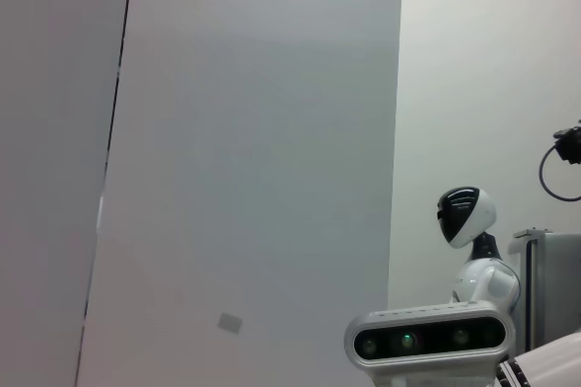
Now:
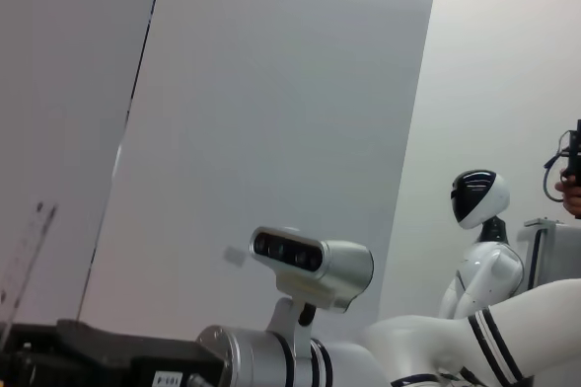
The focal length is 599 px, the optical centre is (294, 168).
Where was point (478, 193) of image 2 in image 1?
[464, 210]
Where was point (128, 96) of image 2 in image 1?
[102, 167]
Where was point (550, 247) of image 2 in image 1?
[542, 257]
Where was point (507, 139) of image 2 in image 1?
[485, 151]
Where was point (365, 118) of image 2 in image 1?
[347, 164]
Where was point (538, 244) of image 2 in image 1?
[530, 255]
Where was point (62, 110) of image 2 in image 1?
[35, 195]
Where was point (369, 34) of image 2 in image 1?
[341, 78]
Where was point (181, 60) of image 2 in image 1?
[153, 125]
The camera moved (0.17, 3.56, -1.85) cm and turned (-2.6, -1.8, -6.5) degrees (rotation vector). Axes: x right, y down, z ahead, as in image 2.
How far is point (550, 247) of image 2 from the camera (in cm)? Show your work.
In image 1: (542, 257)
Lens distortion: small
Corrected for the turn = (542, 257) rotated by (2.6, 1.8, 6.5) degrees = (552, 259)
Parallax in y = 259 − 247 = 12 px
Pixels from centre = 259 − 168 = 91 px
Depth = (focal length × move down − pixels from centre × move ahead) / parallax = (599 × 3.56 − 91 × (-1.85)) / 12 = (2132.44 − (-168.35)) / 12 = 2300.79 / 12 = 191.7 cm
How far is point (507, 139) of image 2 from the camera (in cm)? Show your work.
In image 1: (485, 151)
Lens distortion: small
Corrected for the turn = (485, 151) rotated by (2.6, 1.8, 6.5) degrees = (508, 147)
Parallax in y = 147 − 139 = 8 px, too small to triangulate
Depth by eye ≈ 288.9 cm
